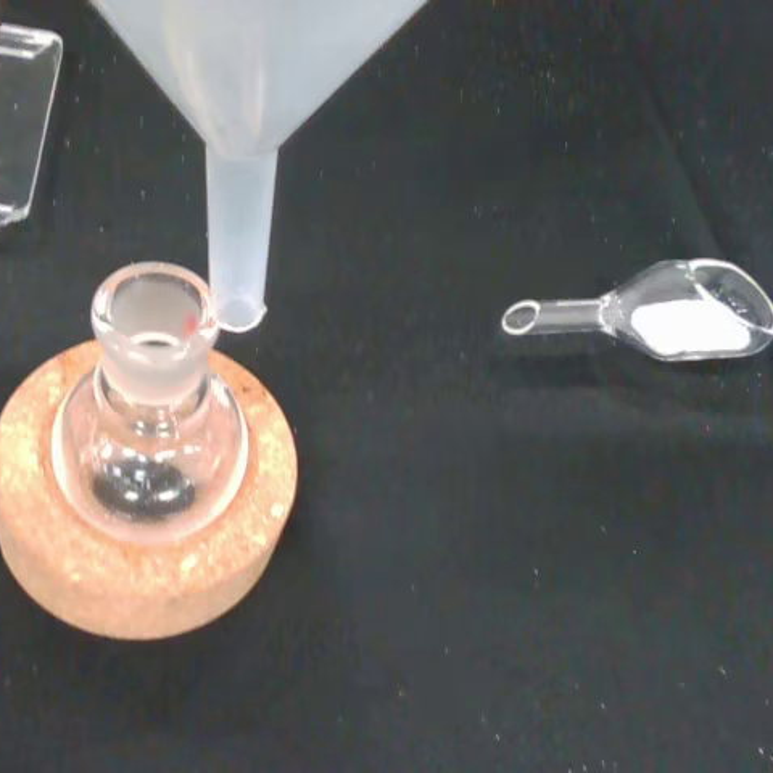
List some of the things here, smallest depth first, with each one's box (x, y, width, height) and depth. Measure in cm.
- clear glass flask: [52, 262, 196, 281]; 23.2 cm
- white powder: [631, 300, 119, 56]; 35.7 cm

